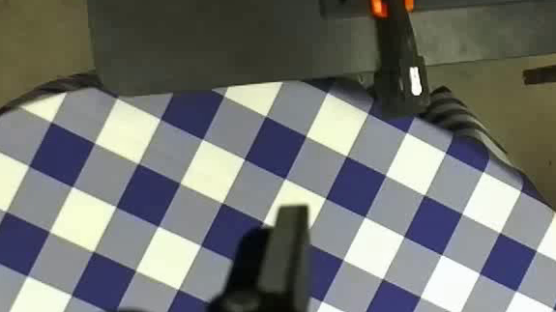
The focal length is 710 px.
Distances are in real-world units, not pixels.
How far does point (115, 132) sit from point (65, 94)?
0.056m

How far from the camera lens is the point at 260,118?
2.204 feet

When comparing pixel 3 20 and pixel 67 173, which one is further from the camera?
pixel 3 20

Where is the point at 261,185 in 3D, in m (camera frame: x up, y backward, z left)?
(-0.028, -0.676, 0.014)

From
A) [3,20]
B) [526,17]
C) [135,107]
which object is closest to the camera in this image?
[526,17]

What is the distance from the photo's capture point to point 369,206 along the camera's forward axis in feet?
2.219

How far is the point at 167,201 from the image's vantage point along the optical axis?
2.223 feet

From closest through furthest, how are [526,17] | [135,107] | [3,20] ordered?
1. [526,17]
2. [135,107]
3. [3,20]

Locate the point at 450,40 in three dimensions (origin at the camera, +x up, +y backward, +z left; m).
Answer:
(0.084, -0.500, -0.124)

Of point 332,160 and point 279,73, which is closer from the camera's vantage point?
point 279,73

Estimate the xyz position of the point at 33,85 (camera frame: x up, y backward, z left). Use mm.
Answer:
(127, -1341, 433)

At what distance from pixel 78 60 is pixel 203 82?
0.880m

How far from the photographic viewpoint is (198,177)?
0.676 m

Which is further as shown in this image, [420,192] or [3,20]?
[3,20]

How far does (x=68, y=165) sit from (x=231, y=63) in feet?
0.785

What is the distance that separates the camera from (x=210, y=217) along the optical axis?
0.678m

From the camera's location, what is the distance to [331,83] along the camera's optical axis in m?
0.670

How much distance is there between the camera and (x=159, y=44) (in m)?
0.514

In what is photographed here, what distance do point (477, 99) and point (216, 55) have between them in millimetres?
944

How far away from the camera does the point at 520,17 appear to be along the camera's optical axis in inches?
19.56

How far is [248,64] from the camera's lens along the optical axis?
1.676 feet

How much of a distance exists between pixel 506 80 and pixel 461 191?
0.745 metres

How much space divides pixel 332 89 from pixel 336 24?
170mm
